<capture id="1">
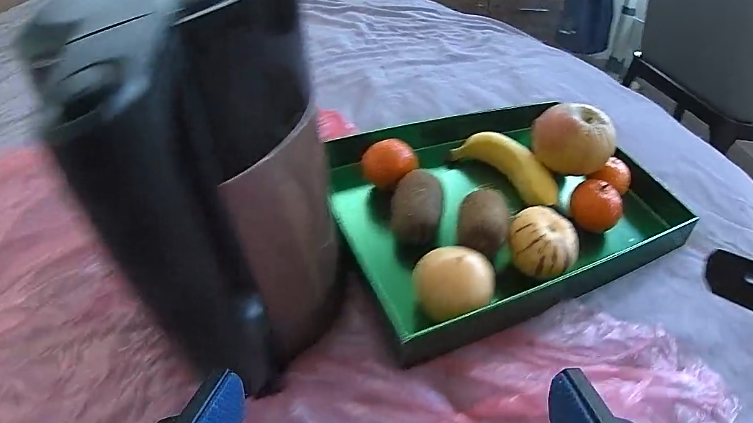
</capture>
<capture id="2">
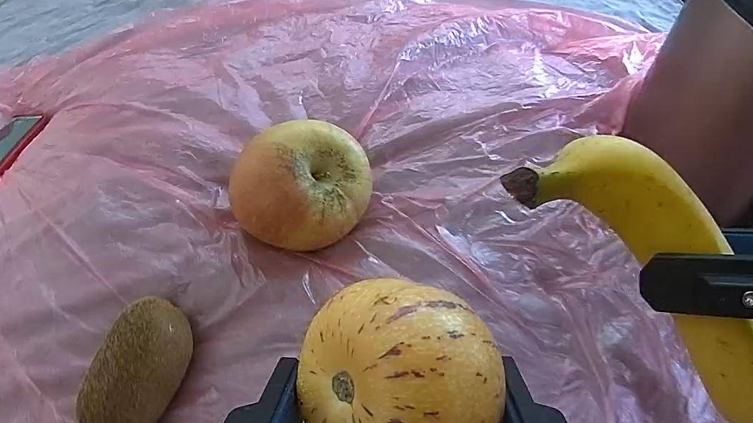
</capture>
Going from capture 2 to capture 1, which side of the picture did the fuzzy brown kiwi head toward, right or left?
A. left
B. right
B
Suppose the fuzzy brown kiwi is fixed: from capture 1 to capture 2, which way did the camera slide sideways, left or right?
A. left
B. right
B
